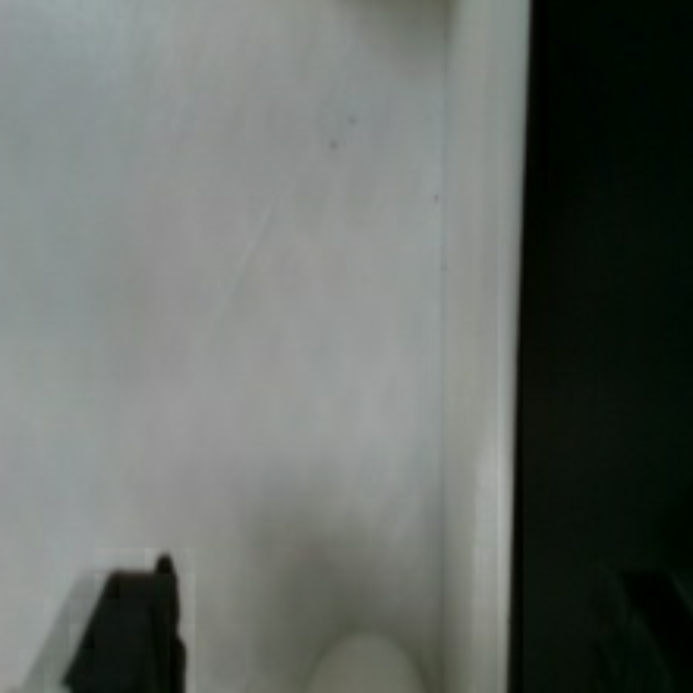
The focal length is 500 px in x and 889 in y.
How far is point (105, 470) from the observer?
0.113m

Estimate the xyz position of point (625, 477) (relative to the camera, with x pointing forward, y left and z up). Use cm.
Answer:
(13.9, -7.8, -2.1)

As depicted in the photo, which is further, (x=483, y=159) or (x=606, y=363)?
(x=606, y=363)

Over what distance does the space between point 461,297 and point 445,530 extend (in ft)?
0.107

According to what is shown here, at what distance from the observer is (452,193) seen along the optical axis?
106mm

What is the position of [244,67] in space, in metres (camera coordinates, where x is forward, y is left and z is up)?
(0.101, 0.021, 0.032)

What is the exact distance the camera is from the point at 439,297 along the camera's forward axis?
11.1 cm

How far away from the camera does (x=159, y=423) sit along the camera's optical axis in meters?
0.112

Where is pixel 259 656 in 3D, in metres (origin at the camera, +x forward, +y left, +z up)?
(0.122, 0.021, -0.043)

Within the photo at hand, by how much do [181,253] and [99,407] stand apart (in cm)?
2.7

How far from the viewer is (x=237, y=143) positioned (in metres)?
0.104

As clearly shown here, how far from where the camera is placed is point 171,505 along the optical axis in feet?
0.375

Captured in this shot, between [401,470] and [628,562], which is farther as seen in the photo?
[628,562]

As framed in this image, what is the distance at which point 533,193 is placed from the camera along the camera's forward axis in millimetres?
117

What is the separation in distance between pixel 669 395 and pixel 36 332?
14.9 centimetres

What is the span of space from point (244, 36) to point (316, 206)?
2.4 cm

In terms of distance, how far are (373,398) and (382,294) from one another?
0.54 inches

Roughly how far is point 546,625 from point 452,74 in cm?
9.2

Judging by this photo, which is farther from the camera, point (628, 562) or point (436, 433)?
point (628, 562)

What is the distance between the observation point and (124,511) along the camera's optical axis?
0.374 feet

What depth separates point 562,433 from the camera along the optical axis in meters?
0.136
